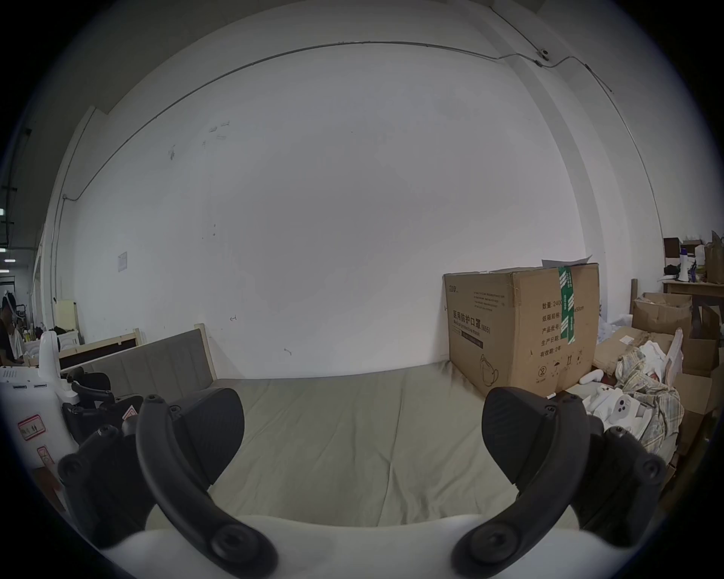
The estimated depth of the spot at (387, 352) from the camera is 1165 millimetres.
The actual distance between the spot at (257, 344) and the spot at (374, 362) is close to 700 millimetres.
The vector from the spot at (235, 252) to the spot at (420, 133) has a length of 1372 millimetres.
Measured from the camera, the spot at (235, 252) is 1135 millimetres away.
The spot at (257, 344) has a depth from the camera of 1161 millimetres.
